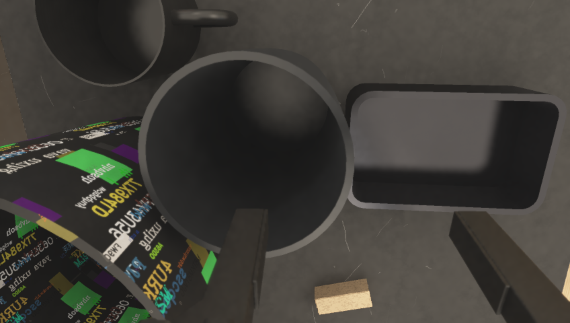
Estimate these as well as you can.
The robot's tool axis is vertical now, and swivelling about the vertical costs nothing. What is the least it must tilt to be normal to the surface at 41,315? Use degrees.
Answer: 86
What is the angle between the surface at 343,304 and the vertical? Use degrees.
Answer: 90
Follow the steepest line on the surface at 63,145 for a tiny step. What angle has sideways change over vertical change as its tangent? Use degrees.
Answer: 4
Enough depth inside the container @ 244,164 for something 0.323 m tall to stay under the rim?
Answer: no
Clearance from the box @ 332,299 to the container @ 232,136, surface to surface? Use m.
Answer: 0.145
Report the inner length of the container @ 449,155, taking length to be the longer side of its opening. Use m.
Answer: 0.141
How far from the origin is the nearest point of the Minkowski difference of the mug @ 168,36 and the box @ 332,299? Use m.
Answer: 0.252
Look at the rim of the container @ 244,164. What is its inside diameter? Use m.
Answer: 0.093
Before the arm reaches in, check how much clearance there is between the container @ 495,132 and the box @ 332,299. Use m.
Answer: 0.102
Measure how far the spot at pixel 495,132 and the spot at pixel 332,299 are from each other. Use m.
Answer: 0.215
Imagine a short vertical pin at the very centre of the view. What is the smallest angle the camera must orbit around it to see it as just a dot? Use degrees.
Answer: 19
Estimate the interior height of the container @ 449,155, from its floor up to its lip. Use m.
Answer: 0.045
